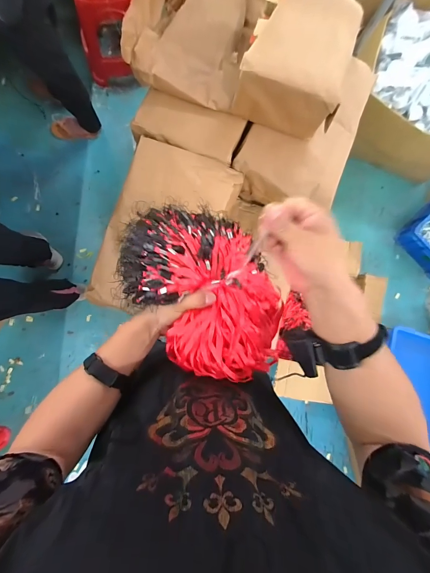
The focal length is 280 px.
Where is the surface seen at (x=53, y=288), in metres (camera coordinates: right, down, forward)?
(-0.722, 0.004, 1.194)

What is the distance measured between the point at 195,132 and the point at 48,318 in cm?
113.6

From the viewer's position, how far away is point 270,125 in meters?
0.935

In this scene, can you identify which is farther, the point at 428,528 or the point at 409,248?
the point at 409,248

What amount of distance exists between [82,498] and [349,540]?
21.4cm

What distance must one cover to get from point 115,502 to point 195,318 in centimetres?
21.6

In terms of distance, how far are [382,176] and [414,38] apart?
661 millimetres

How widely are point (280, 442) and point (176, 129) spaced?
93.9 cm

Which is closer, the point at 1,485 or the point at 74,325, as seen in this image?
the point at 1,485

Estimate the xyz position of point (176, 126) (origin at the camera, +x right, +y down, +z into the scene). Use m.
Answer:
(-0.135, -0.544, 0.910)

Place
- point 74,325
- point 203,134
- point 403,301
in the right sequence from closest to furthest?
point 203,134
point 74,325
point 403,301

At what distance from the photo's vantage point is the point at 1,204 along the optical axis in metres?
1.418

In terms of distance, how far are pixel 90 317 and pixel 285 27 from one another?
55.88 inches

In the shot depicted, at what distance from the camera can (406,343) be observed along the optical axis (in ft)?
5.083

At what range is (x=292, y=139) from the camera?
0.959 meters

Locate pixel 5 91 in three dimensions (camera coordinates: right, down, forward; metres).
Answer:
(-1.185, -1.104, 1.450)

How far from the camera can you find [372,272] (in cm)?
174.1

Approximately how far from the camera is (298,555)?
0.209m

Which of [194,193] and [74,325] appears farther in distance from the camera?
[74,325]

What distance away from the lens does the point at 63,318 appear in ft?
4.519

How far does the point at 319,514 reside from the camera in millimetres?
242

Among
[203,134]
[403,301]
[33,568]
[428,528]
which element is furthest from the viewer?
[403,301]

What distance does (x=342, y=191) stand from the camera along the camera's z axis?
71.42 inches
